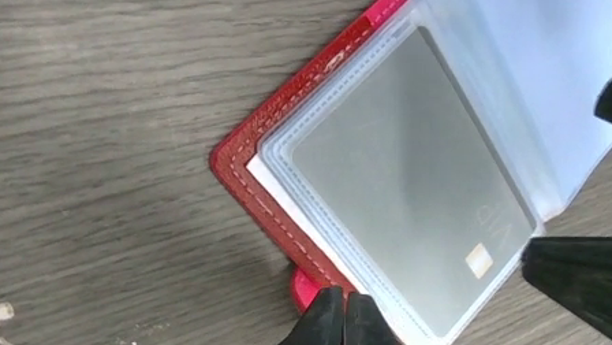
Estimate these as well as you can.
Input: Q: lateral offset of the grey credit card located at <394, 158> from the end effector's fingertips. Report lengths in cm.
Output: Right by 1.6 centimeters.
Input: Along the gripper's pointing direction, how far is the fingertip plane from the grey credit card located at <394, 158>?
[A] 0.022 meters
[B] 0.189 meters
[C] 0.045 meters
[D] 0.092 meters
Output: C
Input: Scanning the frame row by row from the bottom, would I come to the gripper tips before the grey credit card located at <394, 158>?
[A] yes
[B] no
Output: A
